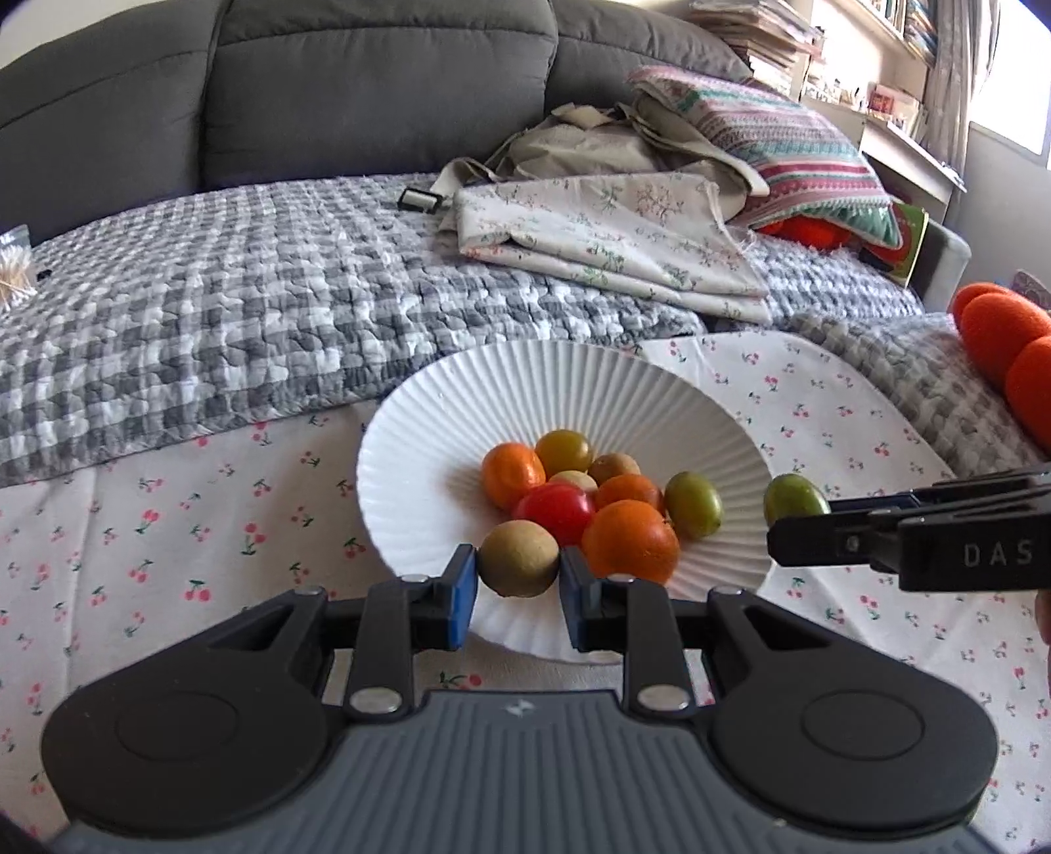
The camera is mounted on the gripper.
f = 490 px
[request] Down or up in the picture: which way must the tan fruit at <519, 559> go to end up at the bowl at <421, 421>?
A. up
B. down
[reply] A
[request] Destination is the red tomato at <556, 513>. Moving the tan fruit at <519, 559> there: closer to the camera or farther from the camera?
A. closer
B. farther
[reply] B
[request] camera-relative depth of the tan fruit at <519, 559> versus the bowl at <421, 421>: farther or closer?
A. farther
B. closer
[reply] B
